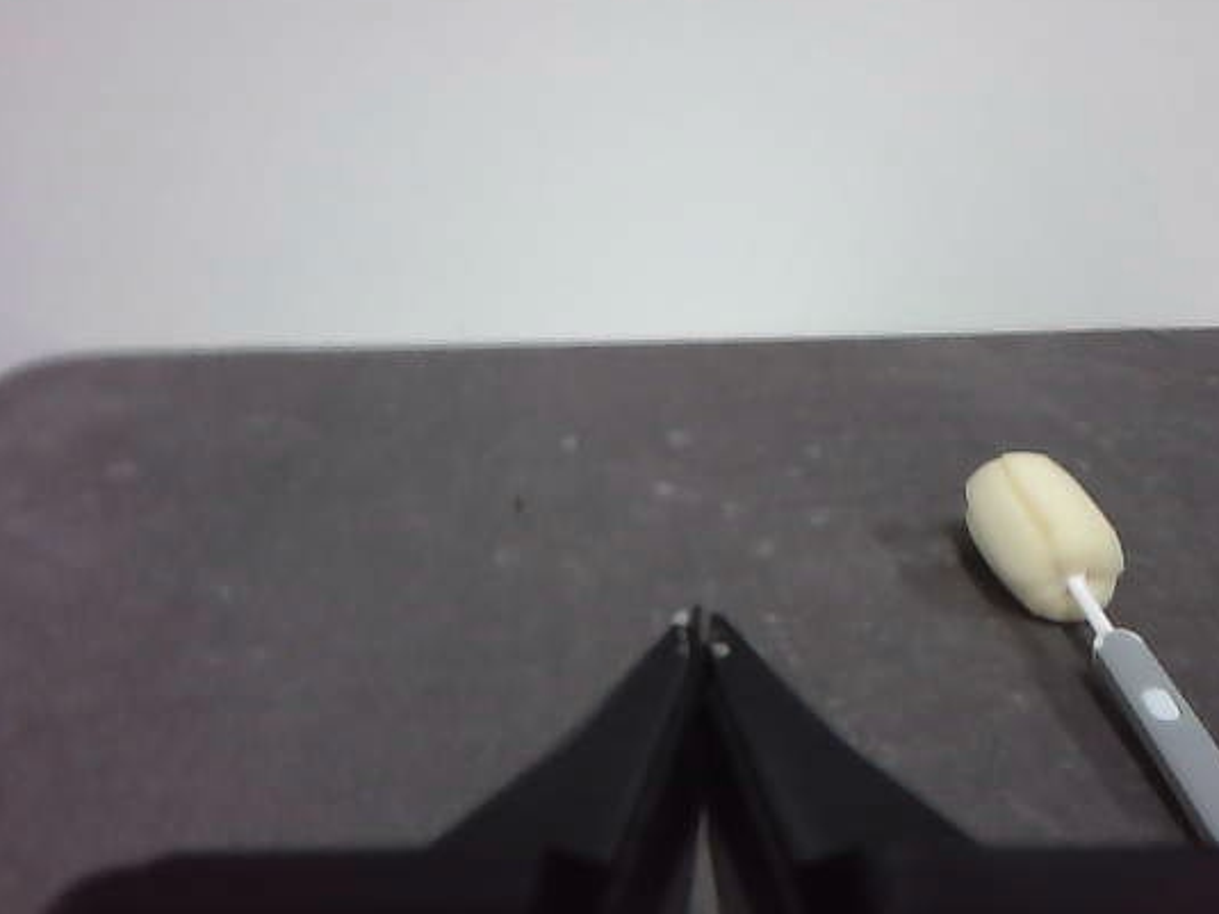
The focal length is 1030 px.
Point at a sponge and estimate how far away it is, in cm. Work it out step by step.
Pixel: (1035, 525)
Edges: (995, 574), (1090, 498)
Size in the image = √((1090 - 995)² + (574 - 498)²) = 122 px
Actual size ≈ 5.0 cm
Distance = focal length × actual size / size in the image = 1030 × 5.0 / 122 = 42.2 cm
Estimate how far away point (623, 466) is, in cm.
57.5
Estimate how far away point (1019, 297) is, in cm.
81.4
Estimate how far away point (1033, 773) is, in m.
0.351
